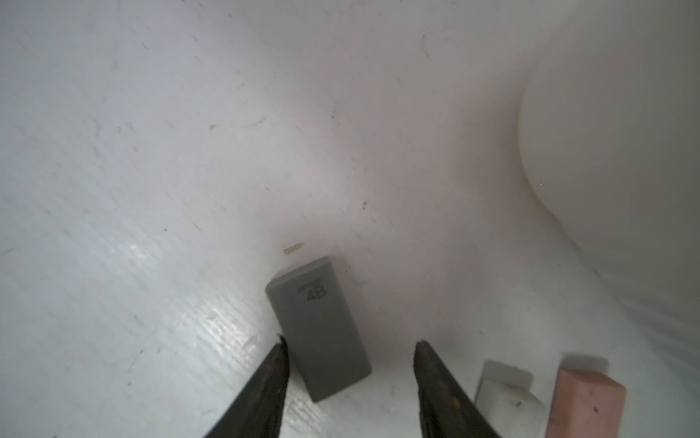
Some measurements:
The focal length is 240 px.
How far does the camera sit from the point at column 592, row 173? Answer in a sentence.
The camera is separated from the point at column 592, row 173 by 7.3cm.
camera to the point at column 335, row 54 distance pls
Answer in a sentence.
The photo places the point at column 335, row 54 at a depth of 9.3cm.
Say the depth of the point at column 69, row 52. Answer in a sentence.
Seen from the camera, the point at column 69, row 52 lies at a depth of 8.2cm.
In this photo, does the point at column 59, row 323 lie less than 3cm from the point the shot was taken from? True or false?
False
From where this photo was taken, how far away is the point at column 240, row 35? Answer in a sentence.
The point at column 240, row 35 sits 8.8cm from the camera.
